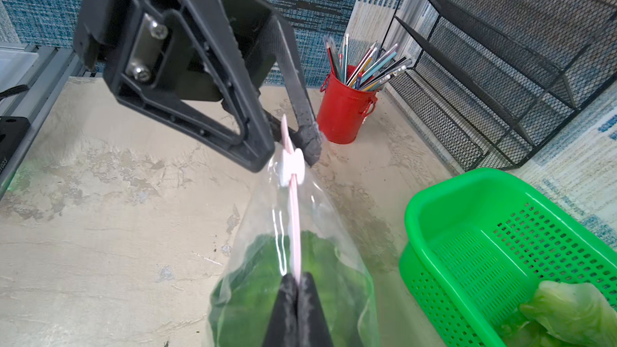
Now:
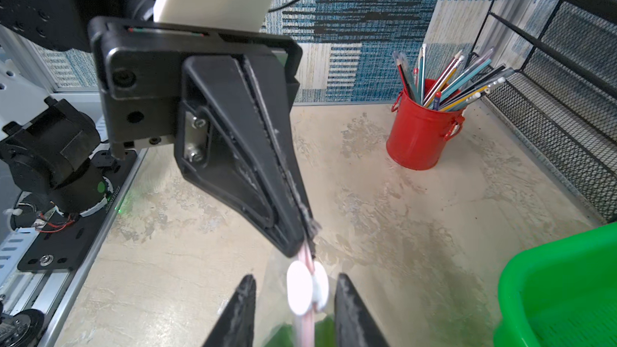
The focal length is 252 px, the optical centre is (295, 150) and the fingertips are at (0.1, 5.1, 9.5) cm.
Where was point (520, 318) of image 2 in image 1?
[418, 234]
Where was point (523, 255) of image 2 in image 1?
[419, 193]
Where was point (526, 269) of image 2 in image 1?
[421, 203]
